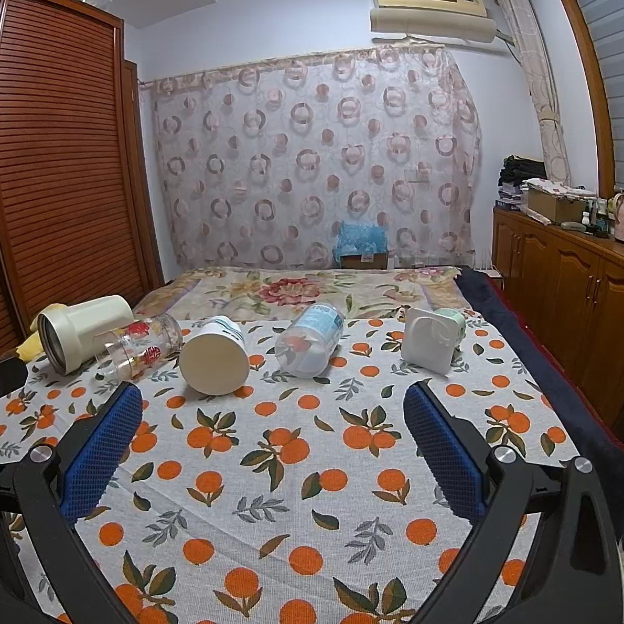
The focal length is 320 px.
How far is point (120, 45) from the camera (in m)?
1.065
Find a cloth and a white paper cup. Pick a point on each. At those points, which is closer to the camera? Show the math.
Cloth: at (235, 293), depth ≈ 137.2 cm
White paper cup: at (215, 357), depth ≈ 31.1 cm
Comparison: 31.1 < 137.2
Closer to the camera: white paper cup
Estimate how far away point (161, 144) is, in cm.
215.0
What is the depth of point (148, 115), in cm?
206.6
